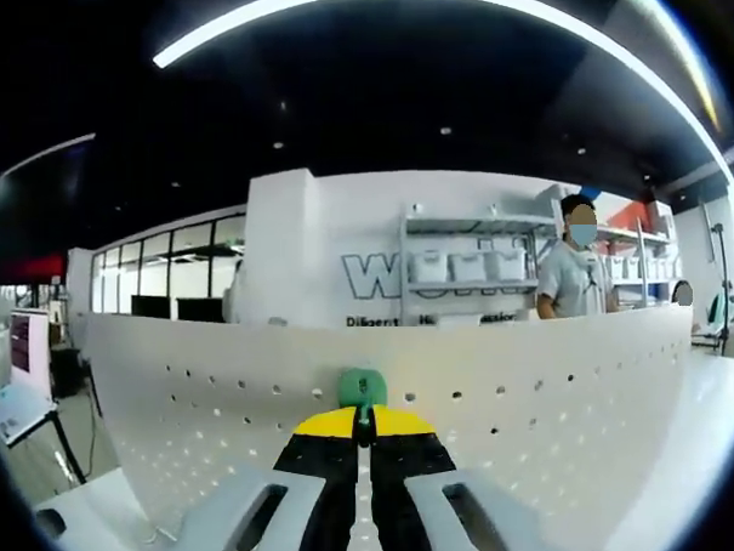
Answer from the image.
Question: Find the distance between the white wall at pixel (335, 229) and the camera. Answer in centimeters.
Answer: 273.6 cm

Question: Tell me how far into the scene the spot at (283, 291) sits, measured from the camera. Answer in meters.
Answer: 2.465 m

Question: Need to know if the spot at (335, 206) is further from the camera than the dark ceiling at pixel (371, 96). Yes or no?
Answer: yes

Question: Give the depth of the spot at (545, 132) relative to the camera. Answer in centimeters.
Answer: 179.6 cm

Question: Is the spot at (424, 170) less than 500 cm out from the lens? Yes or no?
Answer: yes

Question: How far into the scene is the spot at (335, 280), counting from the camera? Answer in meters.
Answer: 2.675 m

